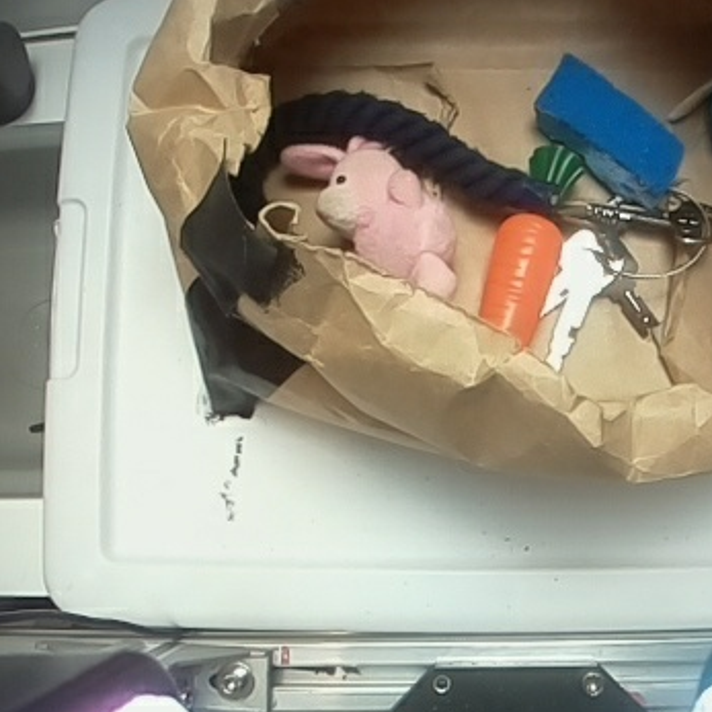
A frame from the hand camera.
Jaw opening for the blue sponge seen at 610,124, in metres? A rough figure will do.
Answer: 0.03 m.
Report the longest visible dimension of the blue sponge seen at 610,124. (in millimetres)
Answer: 68 mm.
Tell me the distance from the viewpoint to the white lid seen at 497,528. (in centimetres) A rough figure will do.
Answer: 28 cm.
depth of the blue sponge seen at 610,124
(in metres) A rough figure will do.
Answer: 0.28 m.
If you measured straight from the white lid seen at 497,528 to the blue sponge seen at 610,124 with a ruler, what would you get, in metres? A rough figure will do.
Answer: 0.18 m.
